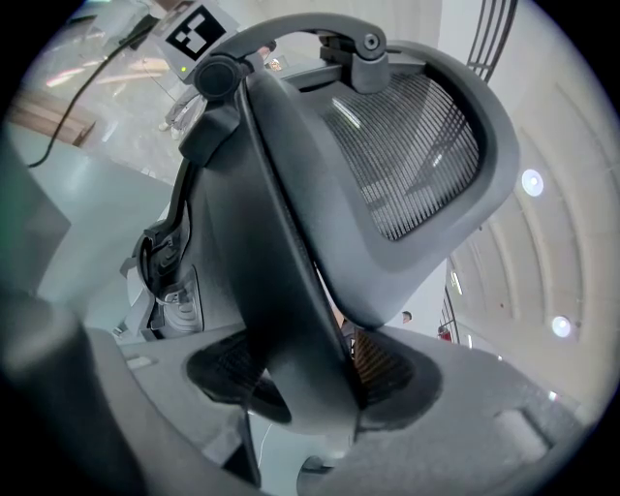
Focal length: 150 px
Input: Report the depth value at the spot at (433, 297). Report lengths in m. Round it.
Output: 2.6 metres
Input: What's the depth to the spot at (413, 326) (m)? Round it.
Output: 2.6 metres
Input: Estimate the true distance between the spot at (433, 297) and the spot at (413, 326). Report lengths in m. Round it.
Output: 0.8 metres
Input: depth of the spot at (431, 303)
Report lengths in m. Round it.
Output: 2.6 metres
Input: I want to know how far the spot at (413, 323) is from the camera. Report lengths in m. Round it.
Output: 2.6 metres
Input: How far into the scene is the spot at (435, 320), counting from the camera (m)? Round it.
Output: 2.5 metres
